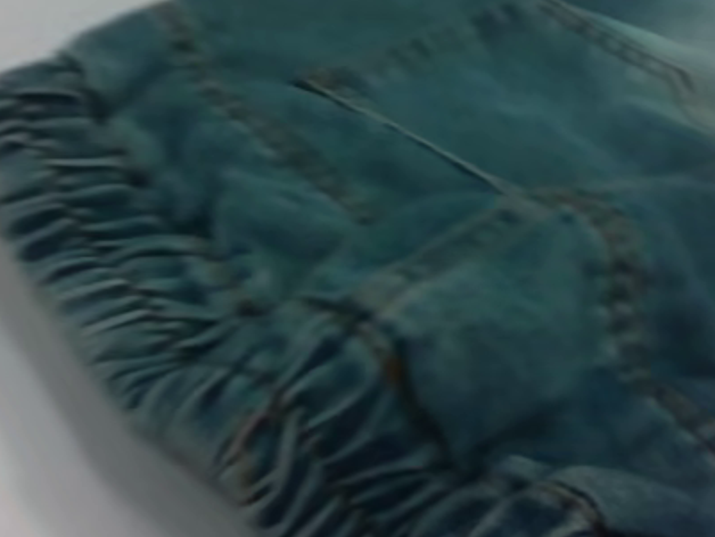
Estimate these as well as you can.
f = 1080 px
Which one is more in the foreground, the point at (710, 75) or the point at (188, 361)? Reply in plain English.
Should be the point at (188, 361).

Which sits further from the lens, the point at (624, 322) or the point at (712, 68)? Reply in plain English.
I'd go with the point at (712, 68).

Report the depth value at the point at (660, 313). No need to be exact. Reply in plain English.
About 272 millimeters from the camera.

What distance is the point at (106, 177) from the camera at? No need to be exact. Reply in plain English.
306 millimeters or so.

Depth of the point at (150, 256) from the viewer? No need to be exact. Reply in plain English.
Close to 288 millimeters.

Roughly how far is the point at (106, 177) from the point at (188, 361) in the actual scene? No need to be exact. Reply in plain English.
approx 79 millimeters

